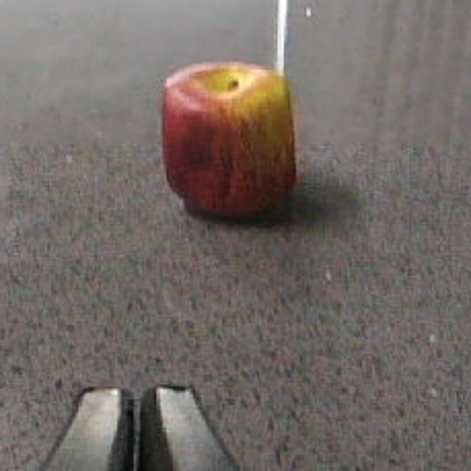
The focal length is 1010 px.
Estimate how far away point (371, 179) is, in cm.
51.1
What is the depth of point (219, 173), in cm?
46.7
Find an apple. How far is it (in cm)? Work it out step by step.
Location: (229, 126)
Edge pixels: (229, 62), (229, 216)
Apparent size = 216 - 62 = 154 px
True size ≈ 7.6 cm
Depth = focal length × true size / apparent size = 1010 × 7.6 / 154 = 49.8 cm
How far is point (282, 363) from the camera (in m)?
0.376
